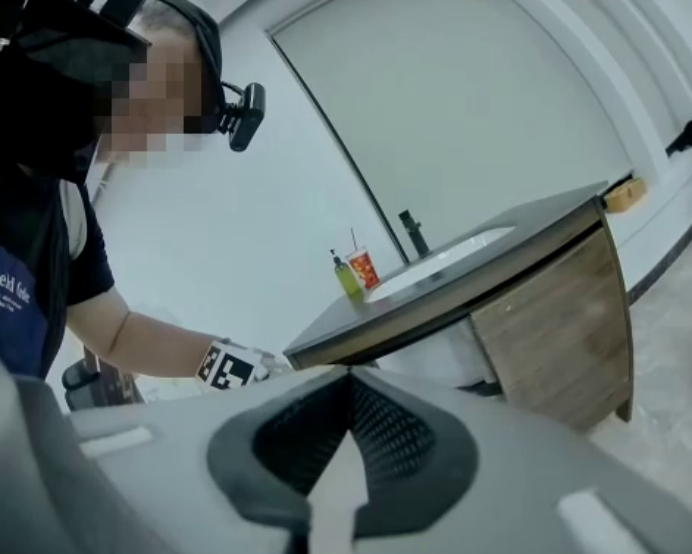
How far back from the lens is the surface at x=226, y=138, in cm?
100.0 centimeters
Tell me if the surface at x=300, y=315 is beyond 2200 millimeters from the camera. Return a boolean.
False
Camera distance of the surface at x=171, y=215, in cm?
118.0 centimeters
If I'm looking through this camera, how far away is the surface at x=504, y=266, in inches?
13.8 inches
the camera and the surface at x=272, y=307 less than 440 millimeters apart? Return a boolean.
False
